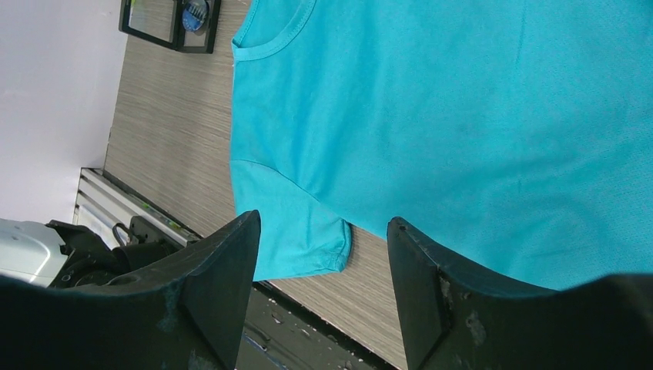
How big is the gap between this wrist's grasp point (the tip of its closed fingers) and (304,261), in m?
0.194

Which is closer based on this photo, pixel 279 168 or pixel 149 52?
pixel 279 168

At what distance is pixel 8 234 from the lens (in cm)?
29.3

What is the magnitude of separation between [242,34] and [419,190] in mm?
274

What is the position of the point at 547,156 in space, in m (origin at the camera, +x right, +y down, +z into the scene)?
(0.148, -0.020, 0.224)

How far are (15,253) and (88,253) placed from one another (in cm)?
6.1

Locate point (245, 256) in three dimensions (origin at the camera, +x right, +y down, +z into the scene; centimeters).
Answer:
(-3.1, 2.6, 12.5)

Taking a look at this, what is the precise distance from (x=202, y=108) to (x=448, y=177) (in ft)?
1.066

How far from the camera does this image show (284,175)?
0.348 m

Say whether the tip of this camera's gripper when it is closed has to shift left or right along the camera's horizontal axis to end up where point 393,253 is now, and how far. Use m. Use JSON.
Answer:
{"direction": "right", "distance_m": 0.029}

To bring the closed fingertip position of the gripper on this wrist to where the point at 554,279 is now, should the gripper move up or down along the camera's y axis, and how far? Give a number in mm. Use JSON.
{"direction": "down", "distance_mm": 45}

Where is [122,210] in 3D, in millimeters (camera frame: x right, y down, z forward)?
(-333, 40, 535)

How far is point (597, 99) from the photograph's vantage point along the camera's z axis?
210mm

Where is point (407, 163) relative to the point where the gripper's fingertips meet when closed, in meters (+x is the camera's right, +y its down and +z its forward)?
(0.069, -0.036, 0.127)

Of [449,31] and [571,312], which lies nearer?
[571,312]

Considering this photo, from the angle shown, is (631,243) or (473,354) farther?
(631,243)

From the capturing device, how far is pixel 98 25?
0.547 metres

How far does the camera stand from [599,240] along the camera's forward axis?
0.678 ft

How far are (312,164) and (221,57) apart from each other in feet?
0.655

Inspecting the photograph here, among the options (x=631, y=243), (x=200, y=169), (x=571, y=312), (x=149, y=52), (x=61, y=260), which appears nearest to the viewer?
(x=571, y=312)

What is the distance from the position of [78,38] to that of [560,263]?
70.2cm

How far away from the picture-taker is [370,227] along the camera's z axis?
11.23 inches

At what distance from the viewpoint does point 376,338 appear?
0.296 meters

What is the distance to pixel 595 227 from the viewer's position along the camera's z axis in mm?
208

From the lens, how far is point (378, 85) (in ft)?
0.962

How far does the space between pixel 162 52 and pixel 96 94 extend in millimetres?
196

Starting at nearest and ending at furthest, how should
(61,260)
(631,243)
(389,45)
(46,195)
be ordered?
(631,243)
(389,45)
(61,260)
(46,195)
